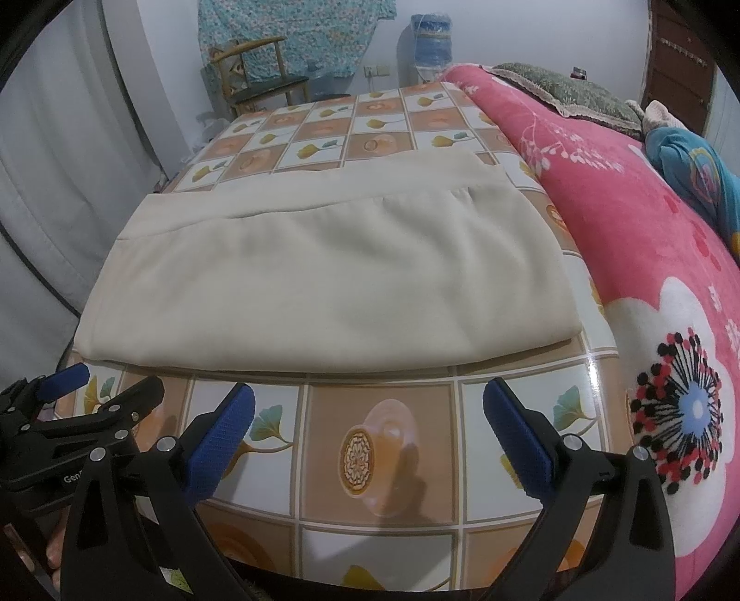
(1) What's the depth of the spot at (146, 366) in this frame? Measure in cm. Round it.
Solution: 19
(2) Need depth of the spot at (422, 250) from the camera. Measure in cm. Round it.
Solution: 20
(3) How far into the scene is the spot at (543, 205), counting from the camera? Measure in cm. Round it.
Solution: 24
